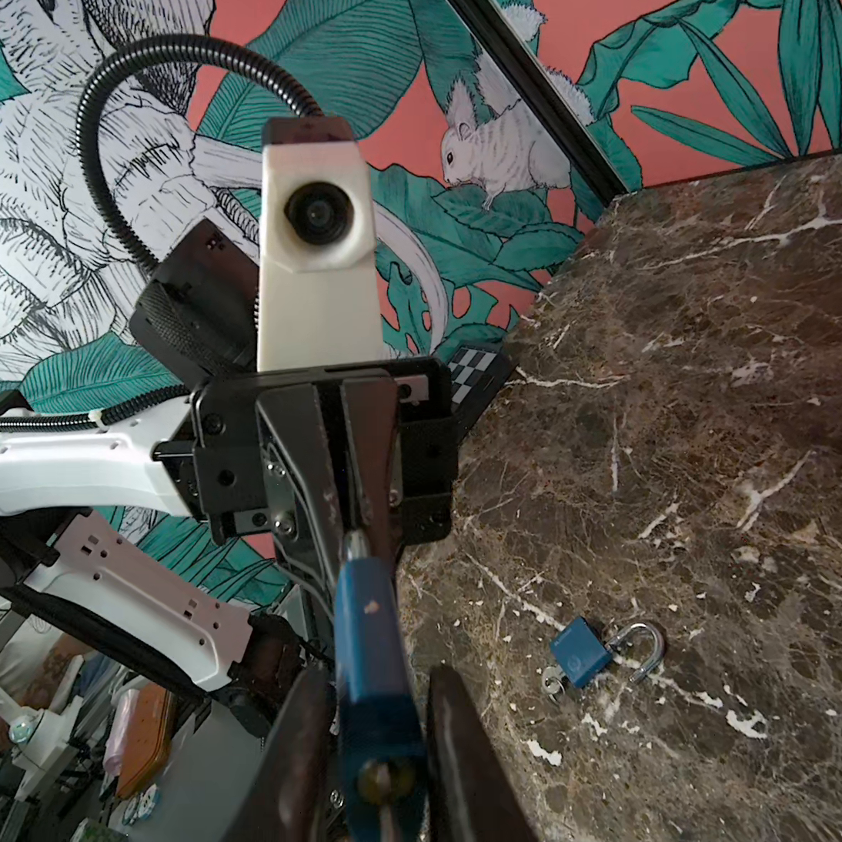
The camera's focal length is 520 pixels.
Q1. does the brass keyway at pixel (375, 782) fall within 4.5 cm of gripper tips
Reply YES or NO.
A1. YES

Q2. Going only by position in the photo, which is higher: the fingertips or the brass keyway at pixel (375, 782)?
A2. the fingertips

